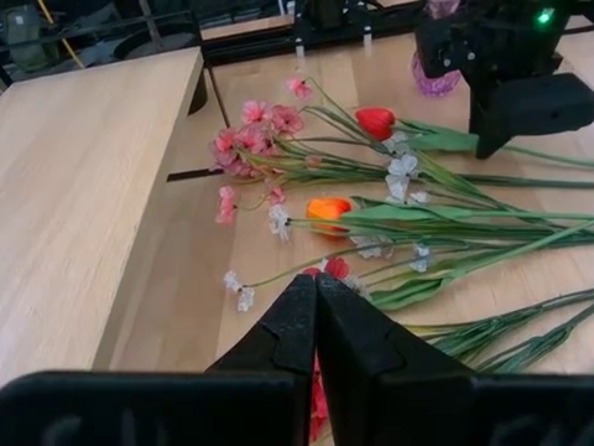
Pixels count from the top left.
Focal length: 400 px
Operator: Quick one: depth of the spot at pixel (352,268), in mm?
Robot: Estimated at 343 millimeters.
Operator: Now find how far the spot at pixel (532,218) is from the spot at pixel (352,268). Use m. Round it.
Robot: Around 0.16 meters.
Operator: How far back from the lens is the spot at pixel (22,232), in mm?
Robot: I'd estimate 211 millimeters.
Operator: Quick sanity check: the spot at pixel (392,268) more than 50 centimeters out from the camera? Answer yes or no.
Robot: no
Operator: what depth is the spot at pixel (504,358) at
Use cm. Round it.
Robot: Somewhere near 27 centimeters.
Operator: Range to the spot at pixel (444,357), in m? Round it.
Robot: I'd estimate 0.06 meters.
